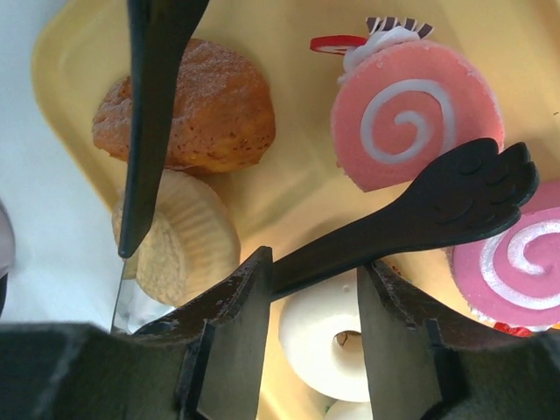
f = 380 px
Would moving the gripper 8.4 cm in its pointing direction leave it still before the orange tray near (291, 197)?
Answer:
nope
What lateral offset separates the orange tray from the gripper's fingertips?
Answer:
1.2 cm left, more or less.
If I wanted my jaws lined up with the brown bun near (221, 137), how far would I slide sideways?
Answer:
Maybe 4.1 cm left.
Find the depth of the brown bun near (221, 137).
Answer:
Roughly 16.4 cm from the viewpoint.
